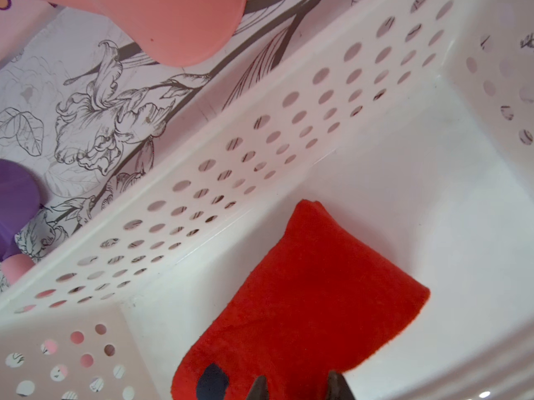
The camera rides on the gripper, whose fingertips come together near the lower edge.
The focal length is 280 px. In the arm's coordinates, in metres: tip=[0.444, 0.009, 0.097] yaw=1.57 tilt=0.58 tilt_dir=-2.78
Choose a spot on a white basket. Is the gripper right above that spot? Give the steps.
White basket: pixel (389, 99)
Spot straight below the gripper: (299, 392)
Error right in the picture ~ 0.037 m
Error up in the picture ~ 0.130 m
Picture right, in the arm's axes = (cos(yaw), sin(yaw)) = (cos(1.57), sin(1.57)) = (0.001, 1.000)
Picture up, in the arm's axes = (-sin(yaw), cos(yaw)) = (-1.000, 0.001)
Move = error right * picture right + error up * picture up = 0.037 * (0.001, 1.000) + 0.130 * (-1.000, 0.001) = (-0.130, 0.037) m
Goal = tip + move = (0.444, 0.009) + (-0.130, 0.037) = (0.314, 0.046) m
Distance to move = sqrt((-0.130)**2 + 0.037**2) = 0.135 m
Lined up (within 0.02 m)? 0.135 >= 0.02, so no
